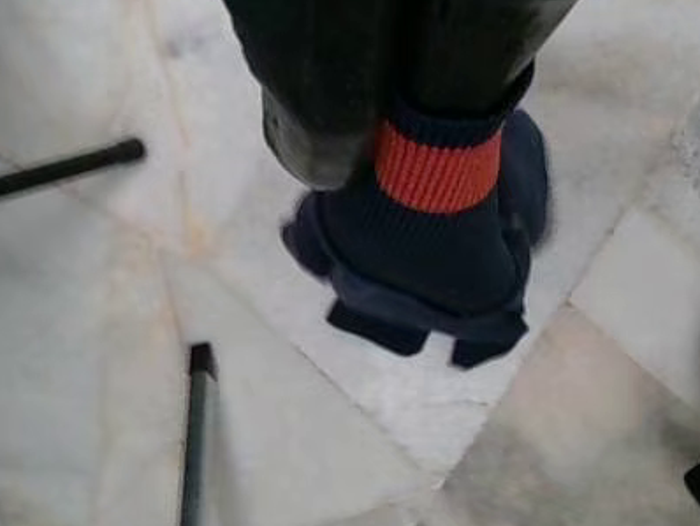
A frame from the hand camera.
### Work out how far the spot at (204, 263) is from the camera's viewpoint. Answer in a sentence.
Looking through the camera, the spot at (204, 263) is about 681 millimeters away.

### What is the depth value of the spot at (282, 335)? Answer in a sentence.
Relative to the camera, the spot at (282, 335) sits at a depth of 694 millimeters.

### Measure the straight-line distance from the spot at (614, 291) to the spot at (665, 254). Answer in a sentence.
Measured in 3D, the distance from the spot at (614, 291) to the spot at (665, 254) is 58 millimeters.

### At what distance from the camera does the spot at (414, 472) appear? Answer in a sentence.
The spot at (414, 472) appears at a camera distance of 721 millimeters.

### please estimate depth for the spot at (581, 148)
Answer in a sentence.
The spot at (581, 148) lies at roughly 641 millimeters from the camera.

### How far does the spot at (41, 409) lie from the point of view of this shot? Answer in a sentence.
In camera coordinates, the spot at (41, 409) has a depth of 726 millimeters.

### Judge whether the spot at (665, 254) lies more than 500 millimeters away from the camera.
Yes.

